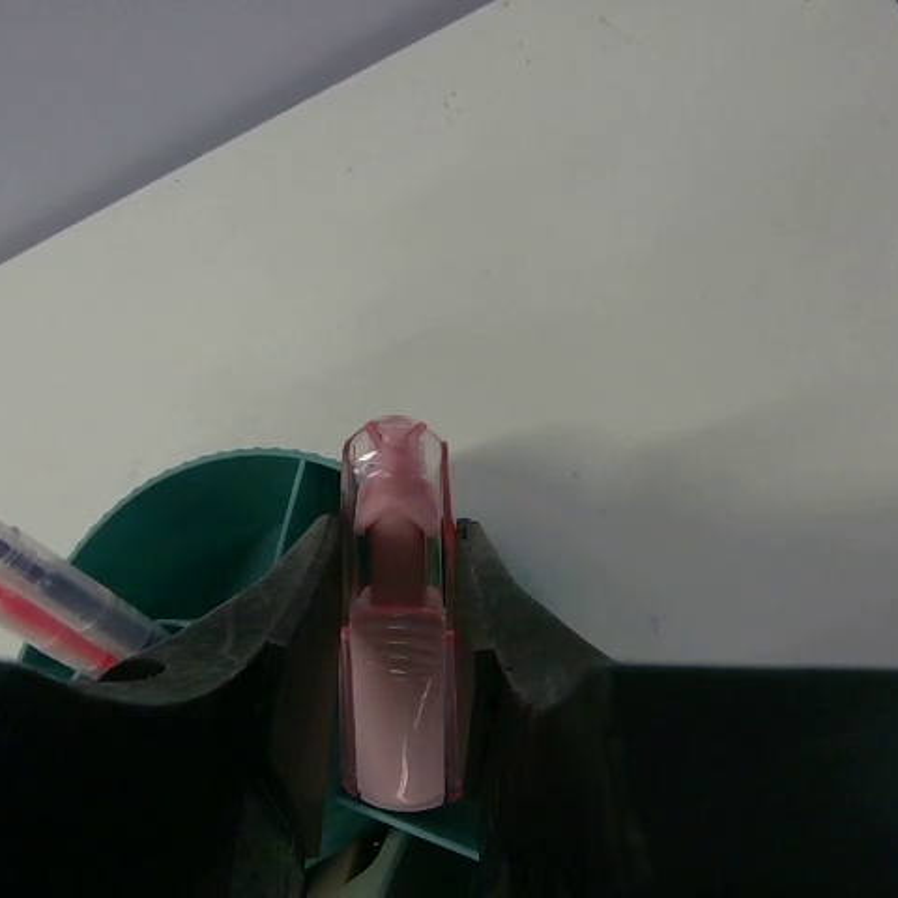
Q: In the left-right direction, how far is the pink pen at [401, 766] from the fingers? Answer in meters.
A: right 0.001
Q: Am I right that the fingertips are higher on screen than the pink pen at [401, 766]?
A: yes
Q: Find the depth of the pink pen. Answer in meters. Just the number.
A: 0.142
